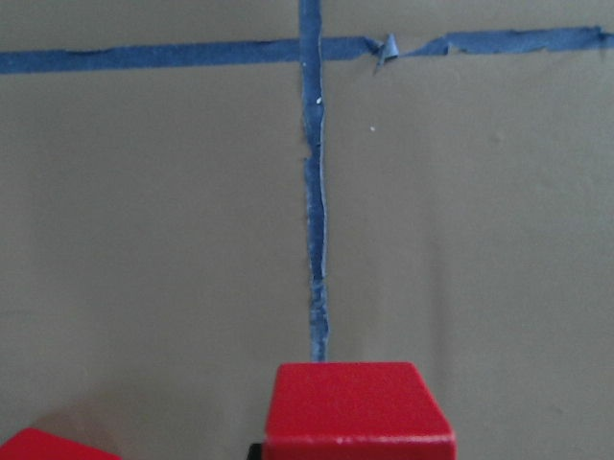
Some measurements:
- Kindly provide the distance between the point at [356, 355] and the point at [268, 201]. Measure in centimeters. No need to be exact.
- 8cm
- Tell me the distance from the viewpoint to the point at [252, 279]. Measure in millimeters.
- 204mm
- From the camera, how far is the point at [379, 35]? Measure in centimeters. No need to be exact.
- 20cm
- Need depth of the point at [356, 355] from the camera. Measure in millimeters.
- 205mm
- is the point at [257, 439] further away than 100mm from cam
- Yes
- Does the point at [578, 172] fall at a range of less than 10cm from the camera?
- No
